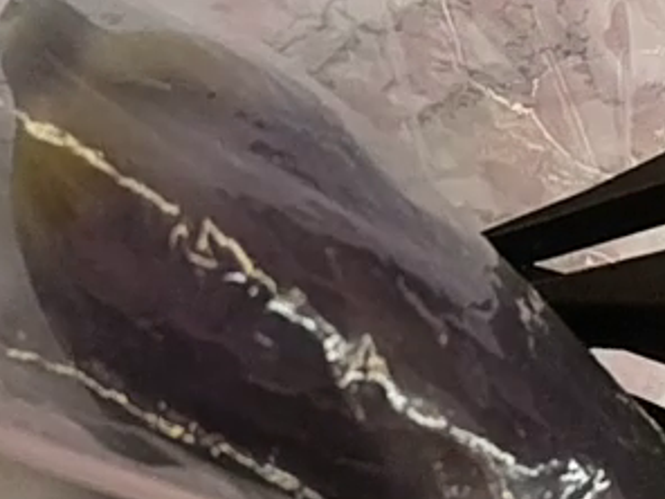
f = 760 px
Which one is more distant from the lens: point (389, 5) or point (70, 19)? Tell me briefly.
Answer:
Point (389, 5), it's more distant.
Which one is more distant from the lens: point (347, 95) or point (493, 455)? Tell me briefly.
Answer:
Point (347, 95), it's more distant.
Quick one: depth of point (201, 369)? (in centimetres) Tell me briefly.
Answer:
About 9.9cm from the camera.
